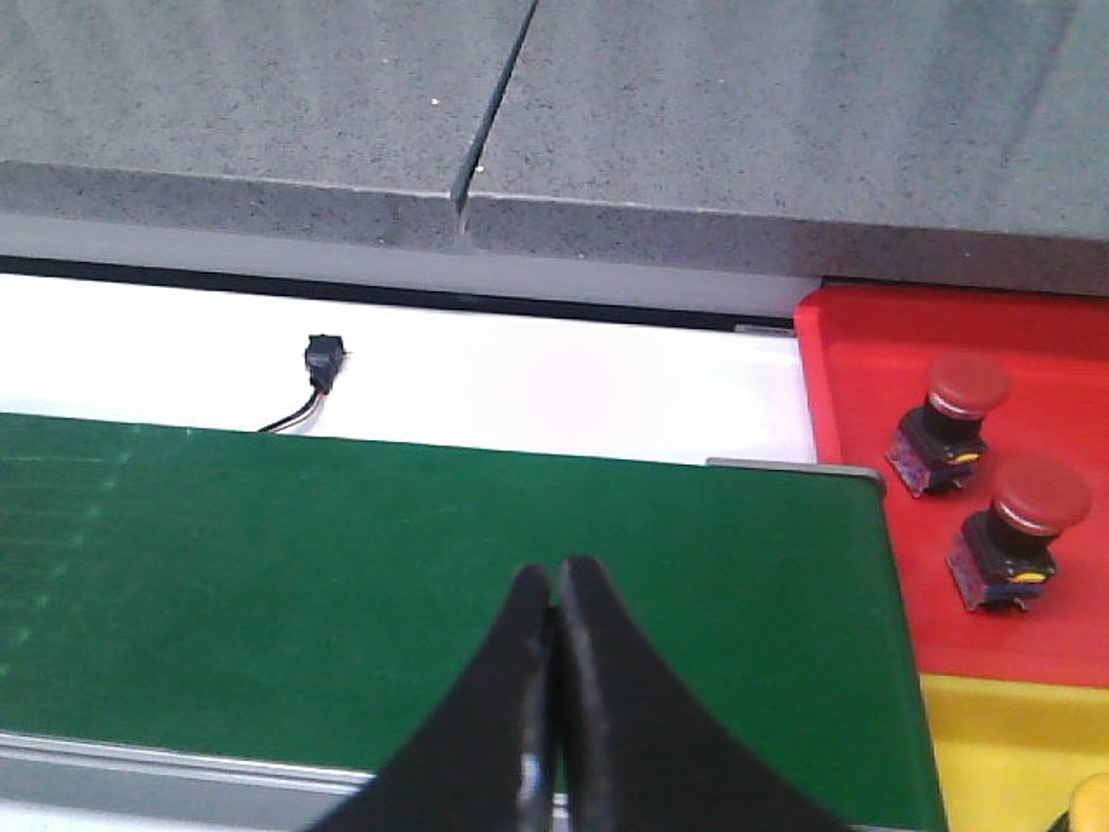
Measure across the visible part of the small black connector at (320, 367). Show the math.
Real span ≈ 3.3 cm
Edge pixels: (314, 387), (330, 337)
Span in pixels = √((330 - 314)² + (387 - 337)²) = 52 px
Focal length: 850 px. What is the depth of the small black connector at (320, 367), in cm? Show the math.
Depth = focal length · real span / span in pixels = 850 · 3.3 / 52 = 53.9 cm
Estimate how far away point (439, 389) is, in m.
0.517
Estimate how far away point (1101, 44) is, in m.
0.628
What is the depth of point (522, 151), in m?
0.524
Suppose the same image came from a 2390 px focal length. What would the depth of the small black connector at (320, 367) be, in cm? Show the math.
Depth = focal length · real span / span in pixels = 2390 · 3.3 / 52 = 151.7 cm
